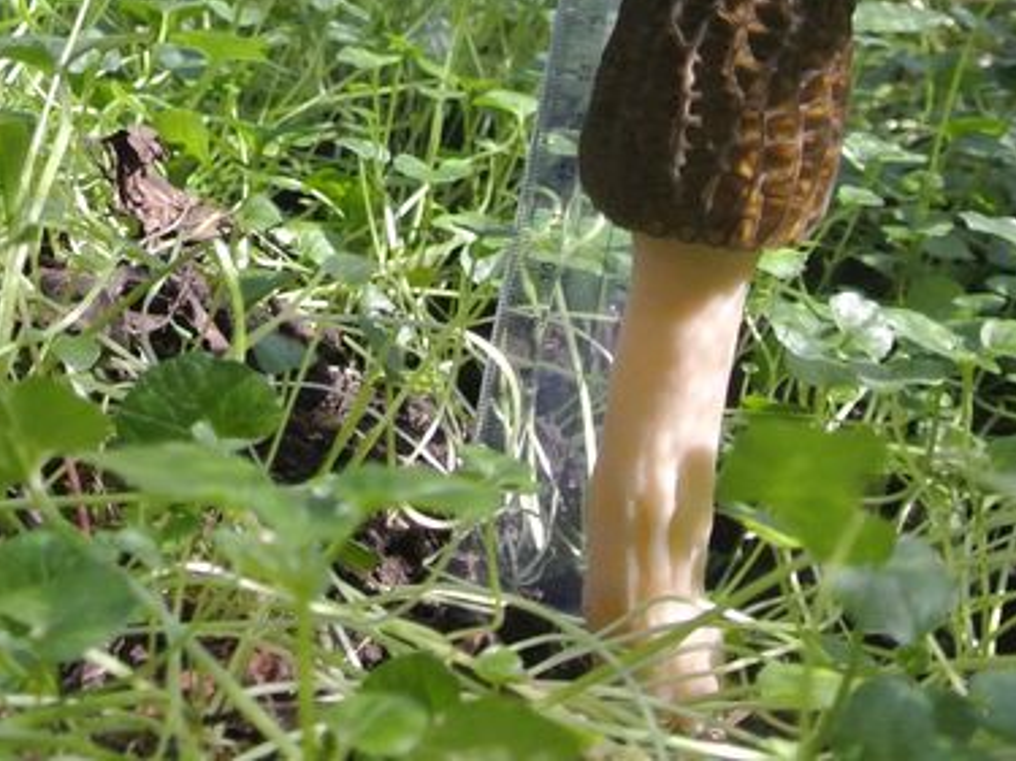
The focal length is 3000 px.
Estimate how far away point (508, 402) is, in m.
0.67
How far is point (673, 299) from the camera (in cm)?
61.7
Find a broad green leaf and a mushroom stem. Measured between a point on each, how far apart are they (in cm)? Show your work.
Broad green leaf: pixel (6, 437), depth ≈ 51.3 cm
Mushroom stem: pixel (665, 456), depth ≈ 62.2 cm
Gap in the image plane ≈ 11.6 cm
Depth gap = 62.2 - 51.3 = 10.9 cm
Straight-line distance = √(gap in the image plane² + depth gap²) = √(11.6² + 10.9²) = 15.9 cm
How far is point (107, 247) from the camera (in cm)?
75.8
